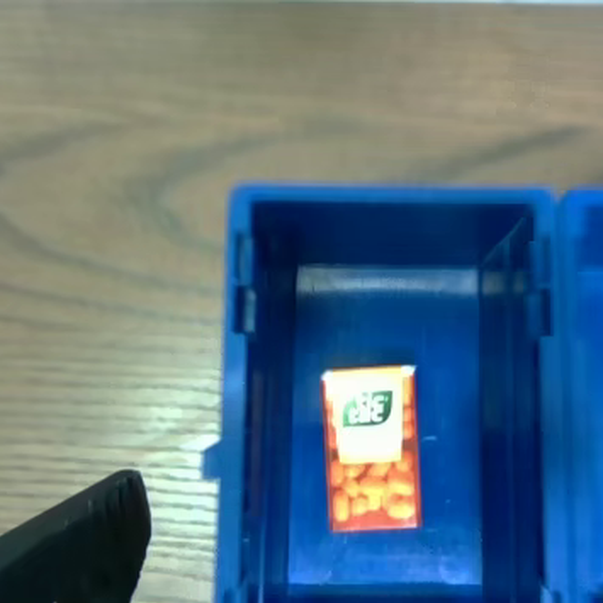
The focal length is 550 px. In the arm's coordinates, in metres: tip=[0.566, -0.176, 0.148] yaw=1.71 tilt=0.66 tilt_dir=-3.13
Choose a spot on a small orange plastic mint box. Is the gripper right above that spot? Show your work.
Small orange plastic mint box: pixel (371, 406)
Going straight down, the gripper lands at: (363, 457)
Gap right in the image ≈ 0.002 m
Gap up in the image ≈ 0.019 m
Image right, in the arm's axes = (cos(yaw), sin(yaw)) = (cos(1.71), sin(1.71)) = (-0.139, 0.990)
Image up, in the arm's axes = (-sin(yaw), cos(yaw)) = (-0.990, -0.139)
Move = gap right * image right + gap up * image up = 0.002 * (-0.139, 0.990) + 0.019 * (-0.990, -0.139) = (-0.019, -0.001) m
Goal = tip + move = (0.566, -0.176) + (-0.019, -0.001) = (0.547, -0.177) m
Distance to move = sqrt((-0.019)^2 + (-0.001)^2) = 0.019 m
Lined up (within 0.02 m)? 0.019 < 0.02, so yes
